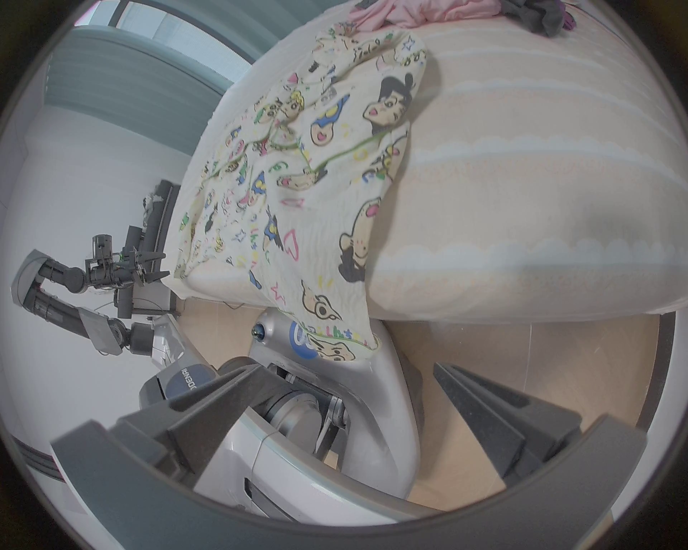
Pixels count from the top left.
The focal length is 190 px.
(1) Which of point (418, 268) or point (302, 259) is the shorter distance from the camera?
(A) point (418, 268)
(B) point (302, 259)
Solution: (A) point (418, 268)
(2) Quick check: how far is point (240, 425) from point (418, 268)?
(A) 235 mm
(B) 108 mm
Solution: (A) 235 mm
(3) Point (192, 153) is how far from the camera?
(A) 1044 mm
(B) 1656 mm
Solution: (B) 1656 mm
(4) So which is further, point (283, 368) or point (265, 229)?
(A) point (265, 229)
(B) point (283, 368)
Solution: (B) point (283, 368)
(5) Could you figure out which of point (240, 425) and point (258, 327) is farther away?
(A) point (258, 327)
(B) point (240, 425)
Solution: (A) point (258, 327)
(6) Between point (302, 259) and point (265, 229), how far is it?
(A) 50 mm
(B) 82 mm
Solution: (B) 82 mm
